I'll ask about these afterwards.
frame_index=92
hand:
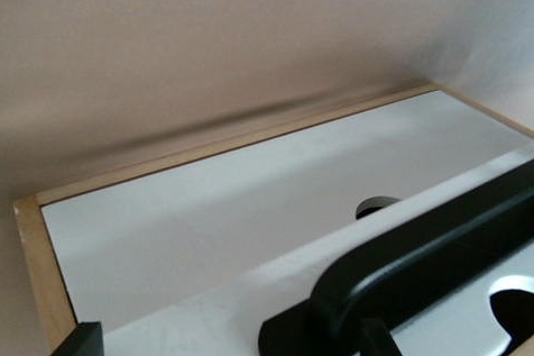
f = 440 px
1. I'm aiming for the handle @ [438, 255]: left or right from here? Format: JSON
{"answer": "right"}
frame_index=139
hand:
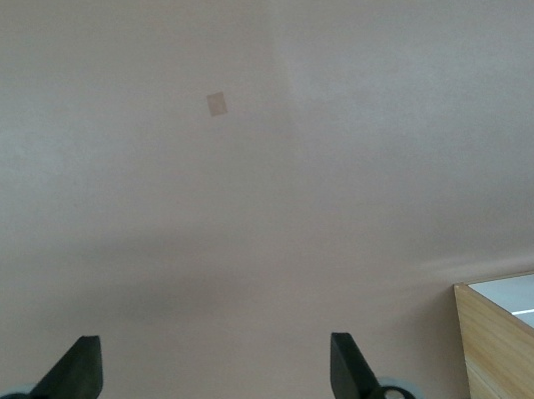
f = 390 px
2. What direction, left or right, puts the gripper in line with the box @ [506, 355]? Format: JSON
{"answer": "right"}
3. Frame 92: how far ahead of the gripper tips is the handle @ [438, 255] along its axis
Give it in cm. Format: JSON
{"answer_cm": 3.4}
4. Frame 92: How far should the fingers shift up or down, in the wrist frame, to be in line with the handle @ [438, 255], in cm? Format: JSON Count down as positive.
{"down_cm": -1.8}
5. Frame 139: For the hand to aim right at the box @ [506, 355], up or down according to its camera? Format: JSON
{"answer": "down"}
